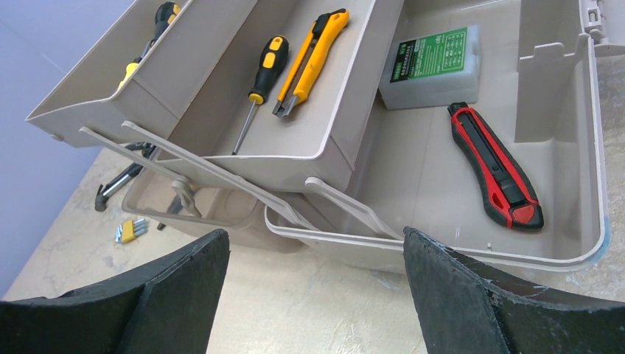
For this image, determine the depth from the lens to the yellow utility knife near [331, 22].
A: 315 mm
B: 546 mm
A
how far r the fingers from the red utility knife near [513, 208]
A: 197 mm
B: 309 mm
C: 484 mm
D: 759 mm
A
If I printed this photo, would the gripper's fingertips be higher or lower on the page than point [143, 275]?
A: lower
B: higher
B
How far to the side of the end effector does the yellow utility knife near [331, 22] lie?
right: 15 mm
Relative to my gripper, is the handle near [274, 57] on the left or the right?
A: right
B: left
B
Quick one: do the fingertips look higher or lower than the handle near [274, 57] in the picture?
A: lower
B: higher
A
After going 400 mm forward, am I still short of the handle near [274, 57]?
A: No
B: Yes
A
